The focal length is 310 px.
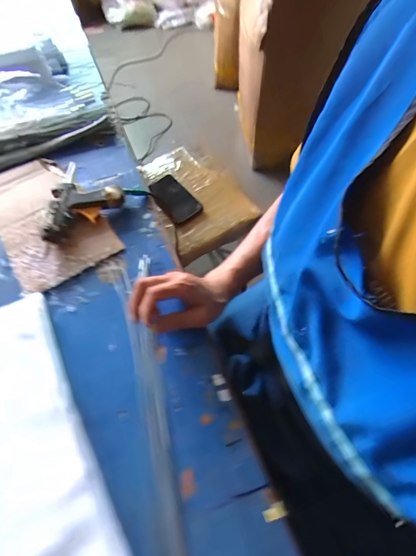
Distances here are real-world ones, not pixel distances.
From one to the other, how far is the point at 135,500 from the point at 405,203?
1.117 ft

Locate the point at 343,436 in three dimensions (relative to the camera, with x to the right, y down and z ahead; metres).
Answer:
(0.100, 0.117, 0.227)

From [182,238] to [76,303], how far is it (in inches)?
14.25

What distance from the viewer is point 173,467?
1.025 ft

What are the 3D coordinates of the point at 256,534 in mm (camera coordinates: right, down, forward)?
(45, 238, 286)

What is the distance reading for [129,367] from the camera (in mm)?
373

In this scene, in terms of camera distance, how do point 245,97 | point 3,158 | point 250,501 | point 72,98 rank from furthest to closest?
point 245,97 > point 72,98 > point 3,158 > point 250,501

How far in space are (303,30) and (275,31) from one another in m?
0.12

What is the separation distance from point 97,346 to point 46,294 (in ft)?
0.36

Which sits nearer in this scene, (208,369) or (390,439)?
(390,439)

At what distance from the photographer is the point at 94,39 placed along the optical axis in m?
1.77

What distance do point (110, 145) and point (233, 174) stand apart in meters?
0.35

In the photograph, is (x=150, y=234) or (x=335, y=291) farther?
(x=150, y=234)

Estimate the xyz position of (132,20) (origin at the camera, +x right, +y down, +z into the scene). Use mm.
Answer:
(-467, -1597, 1910)

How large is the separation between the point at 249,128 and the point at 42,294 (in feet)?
3.87

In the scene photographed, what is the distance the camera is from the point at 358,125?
222mm

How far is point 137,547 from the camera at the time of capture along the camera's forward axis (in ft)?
0.92

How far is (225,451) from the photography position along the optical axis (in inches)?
12.62

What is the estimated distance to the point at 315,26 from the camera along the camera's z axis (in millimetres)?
1050

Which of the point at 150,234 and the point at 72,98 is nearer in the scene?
the point at 150,234

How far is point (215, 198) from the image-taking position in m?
0.78

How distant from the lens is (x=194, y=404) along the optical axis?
345 millimetres

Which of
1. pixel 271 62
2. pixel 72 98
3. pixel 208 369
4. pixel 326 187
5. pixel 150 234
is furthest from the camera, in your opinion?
pixel 271 62
